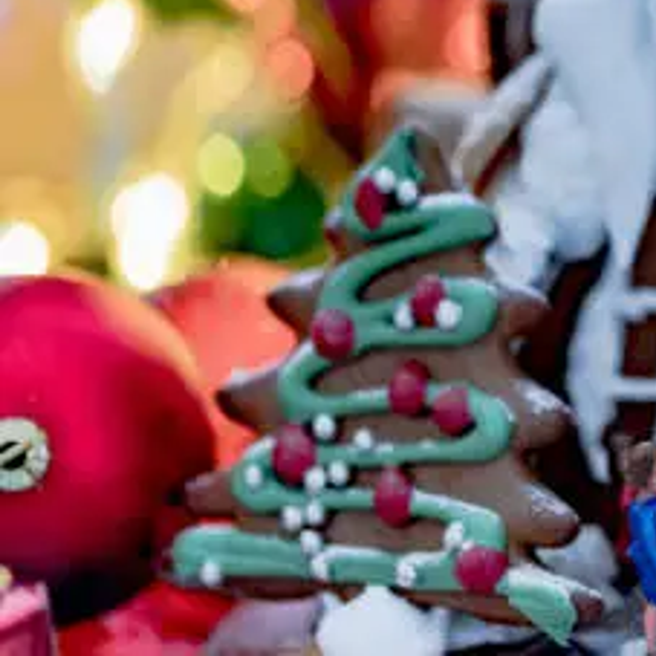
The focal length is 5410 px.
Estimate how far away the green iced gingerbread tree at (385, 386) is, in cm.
87.8
